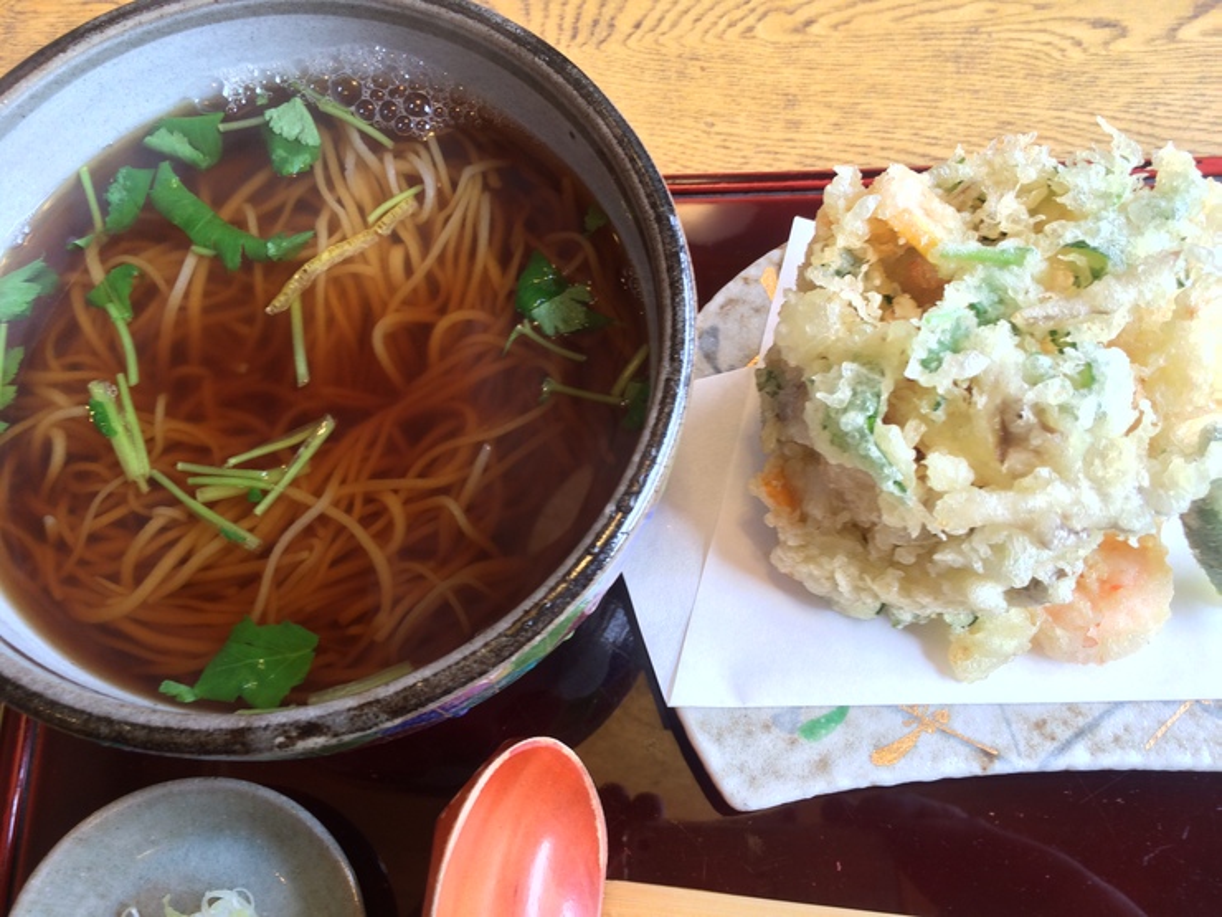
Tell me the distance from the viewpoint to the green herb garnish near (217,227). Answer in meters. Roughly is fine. About 0.30 m
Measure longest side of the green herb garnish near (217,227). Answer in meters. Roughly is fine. About 0.04 m
